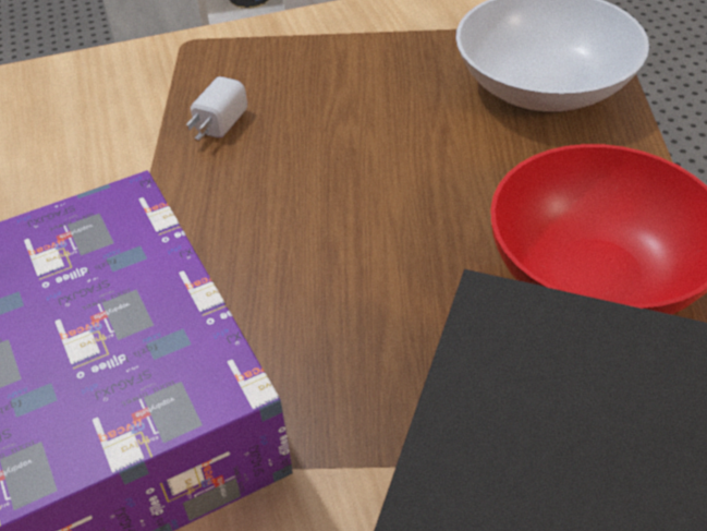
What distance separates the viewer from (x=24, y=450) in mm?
432

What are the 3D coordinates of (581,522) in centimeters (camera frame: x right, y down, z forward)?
(10.8, 12.2, 40.2)

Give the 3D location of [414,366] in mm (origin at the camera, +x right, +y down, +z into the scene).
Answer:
(40, 67, 557)

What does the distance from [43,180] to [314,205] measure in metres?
0.231

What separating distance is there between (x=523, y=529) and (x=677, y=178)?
0.314 metres

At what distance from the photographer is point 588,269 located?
1.989ft

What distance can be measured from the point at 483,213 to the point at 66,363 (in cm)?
33.4

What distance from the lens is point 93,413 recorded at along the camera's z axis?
0.446m

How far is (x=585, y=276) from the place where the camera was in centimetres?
60.2

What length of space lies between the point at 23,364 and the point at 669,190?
449 millimetres

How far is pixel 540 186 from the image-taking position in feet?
2.061

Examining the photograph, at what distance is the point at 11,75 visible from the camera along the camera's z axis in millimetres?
807

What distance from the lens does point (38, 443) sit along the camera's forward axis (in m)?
0.435

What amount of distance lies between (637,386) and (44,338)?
33.1 centimetres

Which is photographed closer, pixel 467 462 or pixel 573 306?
pixel 467 462

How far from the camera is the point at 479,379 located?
460 millimetres

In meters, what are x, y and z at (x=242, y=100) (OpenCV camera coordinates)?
(-0.097, -0.144, 0.738)

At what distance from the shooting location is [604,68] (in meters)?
0.763

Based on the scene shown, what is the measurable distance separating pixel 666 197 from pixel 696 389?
204mm
